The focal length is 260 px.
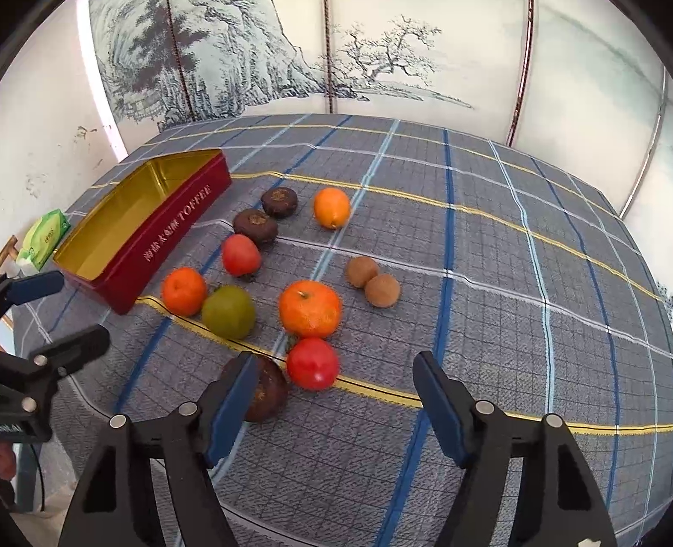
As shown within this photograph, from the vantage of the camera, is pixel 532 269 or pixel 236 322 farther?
pixel 532 269

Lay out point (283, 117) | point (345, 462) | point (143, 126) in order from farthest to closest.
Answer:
1. point (143, 126)
2. point (283, 117)
3. point (345, 462)

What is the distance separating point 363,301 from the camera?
19.6 cm

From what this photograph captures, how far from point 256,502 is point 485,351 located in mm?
183

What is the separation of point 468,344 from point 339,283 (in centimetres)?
11.0

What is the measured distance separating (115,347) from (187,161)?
11.43 inches

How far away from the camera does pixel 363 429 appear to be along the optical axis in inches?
5.36

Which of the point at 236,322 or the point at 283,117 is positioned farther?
the point at 283,117

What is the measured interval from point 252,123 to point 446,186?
1.549 ft

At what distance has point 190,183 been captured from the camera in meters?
0.251

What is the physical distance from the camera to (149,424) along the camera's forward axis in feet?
0.190

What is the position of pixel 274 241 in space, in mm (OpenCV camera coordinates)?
(-59, -31, 244)

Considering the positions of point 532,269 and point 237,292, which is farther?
point 532,269

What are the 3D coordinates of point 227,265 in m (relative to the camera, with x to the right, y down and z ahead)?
(-0.087, -0.007, 0.199)

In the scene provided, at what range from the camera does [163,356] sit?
16.7cm

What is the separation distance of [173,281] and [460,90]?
0.697 m

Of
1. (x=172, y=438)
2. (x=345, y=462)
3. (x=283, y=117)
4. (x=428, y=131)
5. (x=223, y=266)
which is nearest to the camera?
(x=172, y=438)

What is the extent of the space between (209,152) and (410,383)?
1.180 ft

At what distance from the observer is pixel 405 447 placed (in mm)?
127

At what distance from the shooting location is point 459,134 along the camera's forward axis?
460 millimetres

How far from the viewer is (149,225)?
20.7 centimetres

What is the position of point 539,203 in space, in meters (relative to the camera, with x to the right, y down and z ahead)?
(0.303, -0.110, 0.297)

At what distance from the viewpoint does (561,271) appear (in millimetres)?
211
